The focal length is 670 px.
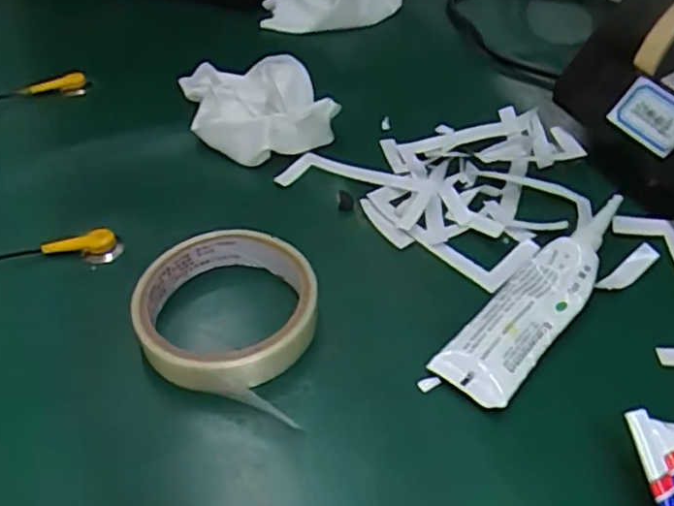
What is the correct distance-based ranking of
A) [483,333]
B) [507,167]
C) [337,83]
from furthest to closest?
[337,83] → [507,167] → [483,333]

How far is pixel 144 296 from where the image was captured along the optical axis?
335 millimetres

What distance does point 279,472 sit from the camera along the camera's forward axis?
289mm

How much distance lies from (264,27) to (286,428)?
40.7 cm

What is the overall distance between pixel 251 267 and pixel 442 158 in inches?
5.86

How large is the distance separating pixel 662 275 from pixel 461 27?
1.090 ft

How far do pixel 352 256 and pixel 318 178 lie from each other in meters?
0.075

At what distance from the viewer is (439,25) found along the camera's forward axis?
610mm

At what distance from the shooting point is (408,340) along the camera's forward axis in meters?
0.337

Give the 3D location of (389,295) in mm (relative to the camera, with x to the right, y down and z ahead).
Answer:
(28, 23, 361)

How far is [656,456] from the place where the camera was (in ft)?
0.857

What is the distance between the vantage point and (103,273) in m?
0.386

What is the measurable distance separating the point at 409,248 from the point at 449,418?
0.112 m

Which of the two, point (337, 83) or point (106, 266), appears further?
point (337, 83)

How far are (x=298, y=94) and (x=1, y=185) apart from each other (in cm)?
21.5

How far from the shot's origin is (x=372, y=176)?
0.429 m

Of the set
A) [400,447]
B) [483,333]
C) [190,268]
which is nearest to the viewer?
[400,447]

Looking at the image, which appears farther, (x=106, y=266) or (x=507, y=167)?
(x=507, y=167)

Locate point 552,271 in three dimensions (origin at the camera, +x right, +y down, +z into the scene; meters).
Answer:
(0.114, 0.010, 0.357)

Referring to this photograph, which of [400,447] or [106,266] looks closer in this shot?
[400,447]

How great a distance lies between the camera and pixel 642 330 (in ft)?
1.122

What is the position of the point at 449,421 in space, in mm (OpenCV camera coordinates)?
(51, 77, 309)

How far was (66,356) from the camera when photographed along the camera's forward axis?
0.391m
